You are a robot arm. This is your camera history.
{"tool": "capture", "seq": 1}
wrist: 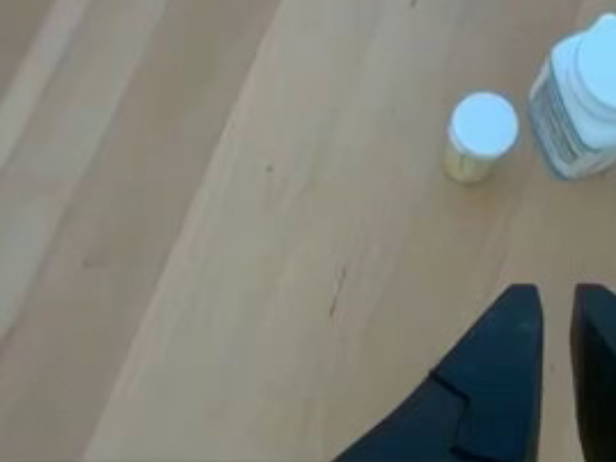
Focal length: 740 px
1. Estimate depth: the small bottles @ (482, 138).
285 mm.
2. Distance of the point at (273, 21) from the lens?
The camera is 363 mm from the point at (273, 21).
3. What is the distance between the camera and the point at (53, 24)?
That's 368 mm.
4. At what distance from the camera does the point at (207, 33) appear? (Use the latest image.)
That's 364 mm.
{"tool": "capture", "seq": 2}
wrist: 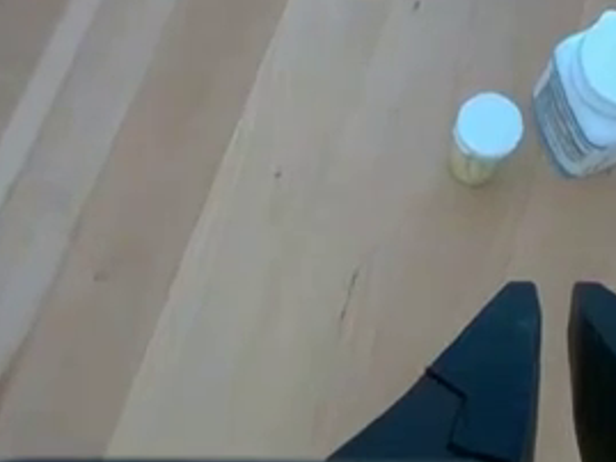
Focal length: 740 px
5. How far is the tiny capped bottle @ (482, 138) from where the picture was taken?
Close to 285 mm.
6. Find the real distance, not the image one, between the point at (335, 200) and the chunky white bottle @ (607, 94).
About 135 mm.
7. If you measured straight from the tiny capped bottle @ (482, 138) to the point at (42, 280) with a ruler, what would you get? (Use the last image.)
~197 mm
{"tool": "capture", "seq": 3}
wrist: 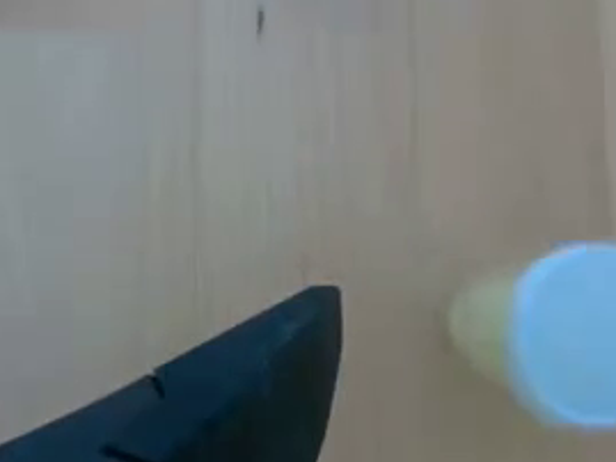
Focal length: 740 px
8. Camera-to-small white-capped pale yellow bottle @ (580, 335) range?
About 103 mm from the camera.
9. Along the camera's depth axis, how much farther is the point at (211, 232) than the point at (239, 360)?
81 mm behind.
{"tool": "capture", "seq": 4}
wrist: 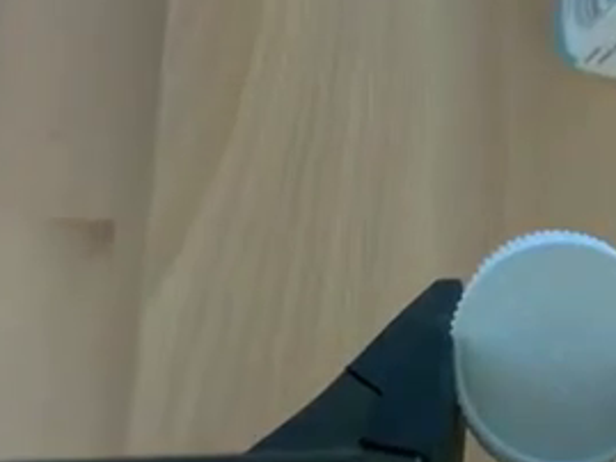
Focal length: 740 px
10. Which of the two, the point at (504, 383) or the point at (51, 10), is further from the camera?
The point at (51, 10) is more distant.
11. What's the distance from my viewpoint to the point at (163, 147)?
Looks like 245 mm.
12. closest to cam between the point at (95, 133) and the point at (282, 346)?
That's the point at (282, 346).
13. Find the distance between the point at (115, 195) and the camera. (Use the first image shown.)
Roughly 351 mm.
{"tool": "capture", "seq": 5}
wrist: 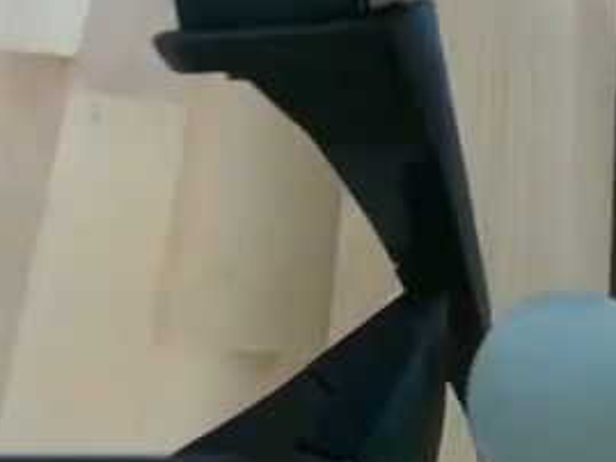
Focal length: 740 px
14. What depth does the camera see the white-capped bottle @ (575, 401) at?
The camera is 95 mm from the white-capped bottle @ (575, 401).
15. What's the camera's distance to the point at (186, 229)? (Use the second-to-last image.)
I'd estimate 241 mm.
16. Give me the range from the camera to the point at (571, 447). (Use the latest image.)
Close to 95 mm.
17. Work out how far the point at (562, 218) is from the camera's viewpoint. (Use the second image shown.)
335 mm, roughly.
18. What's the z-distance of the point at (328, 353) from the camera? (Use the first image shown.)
The point at (328, 353) sits about 332 mm away.
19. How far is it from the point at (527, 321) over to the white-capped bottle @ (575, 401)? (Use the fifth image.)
12 mm
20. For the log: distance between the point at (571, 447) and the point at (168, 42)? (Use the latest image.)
roughly 76 mm
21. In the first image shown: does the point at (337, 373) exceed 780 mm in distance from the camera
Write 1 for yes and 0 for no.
0
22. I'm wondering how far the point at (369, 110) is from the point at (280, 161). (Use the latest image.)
About 219 mm apart.
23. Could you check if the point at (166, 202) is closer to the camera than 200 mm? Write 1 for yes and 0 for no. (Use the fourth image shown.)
0
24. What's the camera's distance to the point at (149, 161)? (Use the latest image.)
Roughly 326 mm from the viewpoint.
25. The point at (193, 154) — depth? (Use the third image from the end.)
Estimated at 164 mm.
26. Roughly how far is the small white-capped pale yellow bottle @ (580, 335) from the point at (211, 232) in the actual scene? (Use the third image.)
That's roughly 85 mm.
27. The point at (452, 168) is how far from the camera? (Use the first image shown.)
Estimated at 332 mm.
